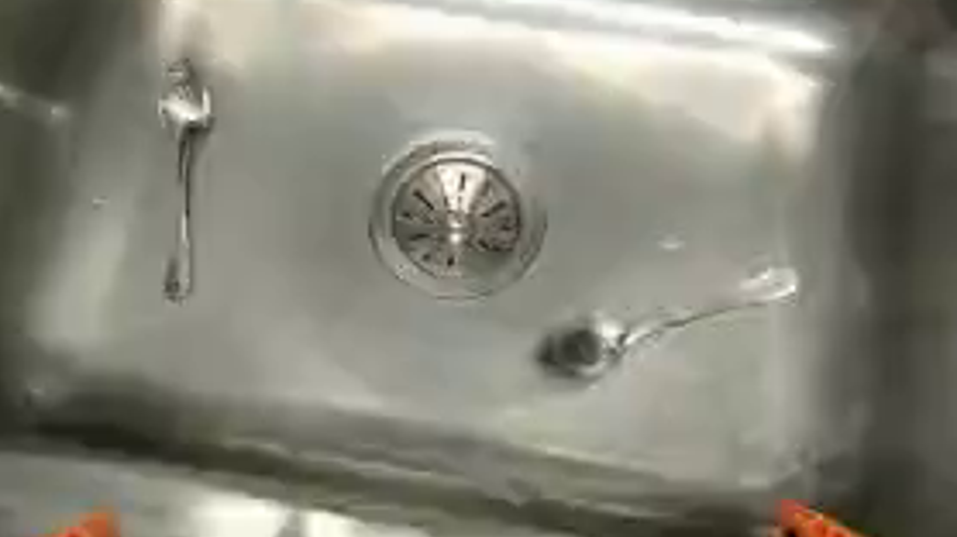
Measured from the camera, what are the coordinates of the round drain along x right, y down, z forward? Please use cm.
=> 0.4, -7.7, 51.5
